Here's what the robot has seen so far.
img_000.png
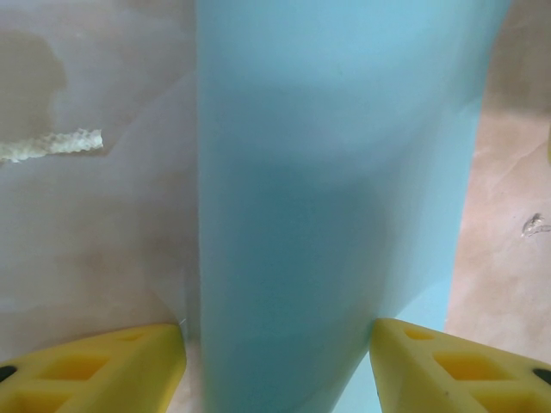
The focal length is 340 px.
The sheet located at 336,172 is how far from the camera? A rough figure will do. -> about 87 mm
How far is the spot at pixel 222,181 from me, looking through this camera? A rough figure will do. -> about 80 mm
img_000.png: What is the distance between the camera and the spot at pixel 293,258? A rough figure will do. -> about 90 mm
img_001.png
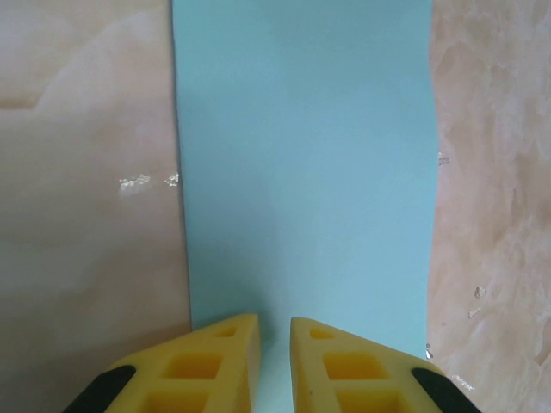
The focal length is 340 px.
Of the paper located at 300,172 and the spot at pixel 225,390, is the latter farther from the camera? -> nope
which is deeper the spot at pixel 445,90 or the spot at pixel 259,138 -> the spot at pixel 445,90
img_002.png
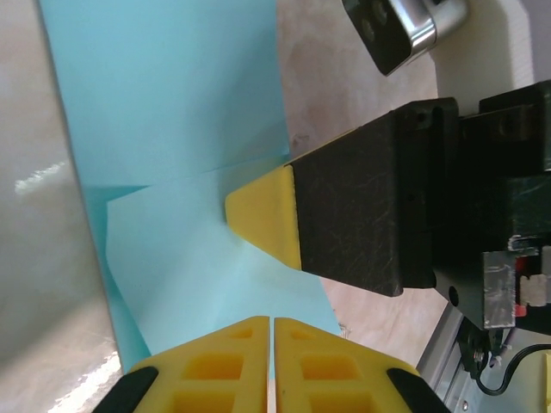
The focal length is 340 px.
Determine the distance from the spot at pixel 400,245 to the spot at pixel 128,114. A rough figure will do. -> about 98 mm
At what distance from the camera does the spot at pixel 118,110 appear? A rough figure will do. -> about 111 mm
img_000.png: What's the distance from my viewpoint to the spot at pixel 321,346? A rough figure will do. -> about 100 mm
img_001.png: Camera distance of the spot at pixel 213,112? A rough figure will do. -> about 86 mm
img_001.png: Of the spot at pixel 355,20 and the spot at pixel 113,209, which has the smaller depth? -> the spot at pixel 113,209
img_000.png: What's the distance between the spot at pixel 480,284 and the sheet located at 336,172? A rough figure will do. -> about 75 mm
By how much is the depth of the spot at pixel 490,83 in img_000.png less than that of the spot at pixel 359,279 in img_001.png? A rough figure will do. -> 22 mm
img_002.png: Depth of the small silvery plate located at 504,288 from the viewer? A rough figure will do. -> about 84 mm
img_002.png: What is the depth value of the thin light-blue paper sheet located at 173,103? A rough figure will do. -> about 125 mm
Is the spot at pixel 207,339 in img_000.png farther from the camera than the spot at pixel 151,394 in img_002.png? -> yep
